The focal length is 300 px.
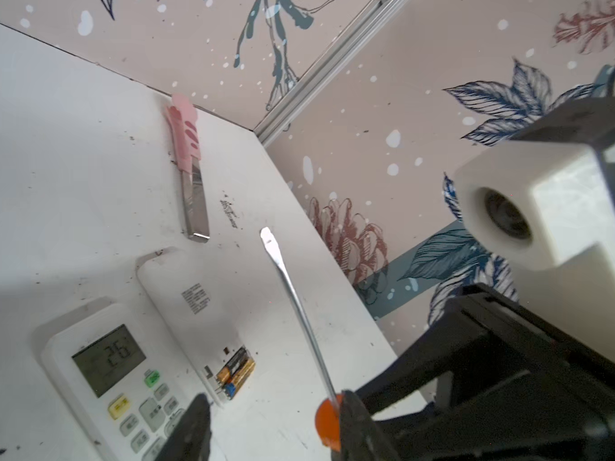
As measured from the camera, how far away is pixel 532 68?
0.584 metres

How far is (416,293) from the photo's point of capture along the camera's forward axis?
680 millimetres

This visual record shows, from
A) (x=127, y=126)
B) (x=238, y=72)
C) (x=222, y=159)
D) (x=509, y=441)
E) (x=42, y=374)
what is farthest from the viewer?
(x=238, y=72)

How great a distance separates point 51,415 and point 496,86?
74.7 cm

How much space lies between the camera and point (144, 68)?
44.7cm

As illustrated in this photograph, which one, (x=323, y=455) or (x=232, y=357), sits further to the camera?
(x=323, y=455)

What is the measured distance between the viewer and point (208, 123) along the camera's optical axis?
1.746ft

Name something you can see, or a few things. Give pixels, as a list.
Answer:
- orange-handled screwdriver (298, 303)

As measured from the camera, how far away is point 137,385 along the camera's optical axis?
7.03 inches

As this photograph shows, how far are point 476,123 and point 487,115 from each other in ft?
0.067

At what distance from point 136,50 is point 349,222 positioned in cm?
51.5

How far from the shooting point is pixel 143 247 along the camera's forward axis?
26.1 centimetres

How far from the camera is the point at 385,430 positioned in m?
0.138

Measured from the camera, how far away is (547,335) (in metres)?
0.130

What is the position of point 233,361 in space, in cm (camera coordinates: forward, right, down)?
(25.8, -6.6, 10.7)

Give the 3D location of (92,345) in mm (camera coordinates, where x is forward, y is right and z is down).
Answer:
(169, -131, 65)

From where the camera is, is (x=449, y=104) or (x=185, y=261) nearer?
(x=185, y=261)
